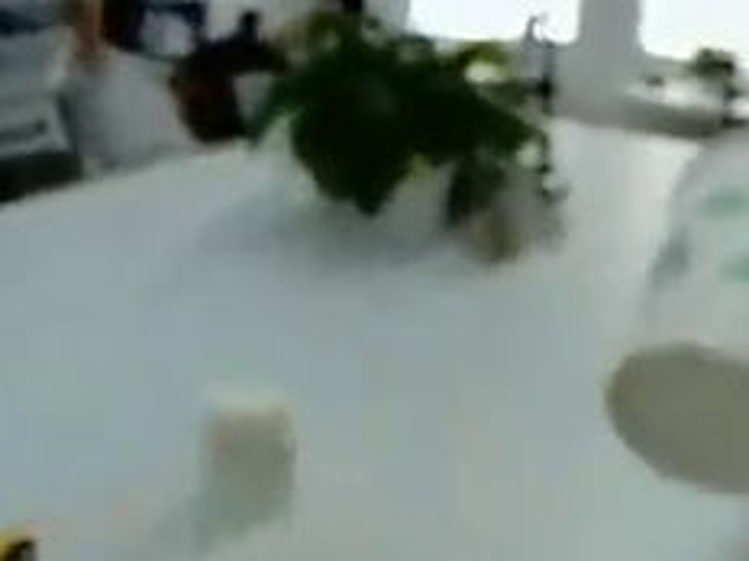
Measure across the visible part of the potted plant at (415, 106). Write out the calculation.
Physical size ~ 21.2 cm
Edge pixels: (394, 198), (431, 41)
Apparent size = sqrt((431 - 394)**2 + (198 - 41)**2) = 161 px
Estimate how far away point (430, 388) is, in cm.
58.2
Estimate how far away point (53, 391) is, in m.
0.54
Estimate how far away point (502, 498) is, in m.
0.44
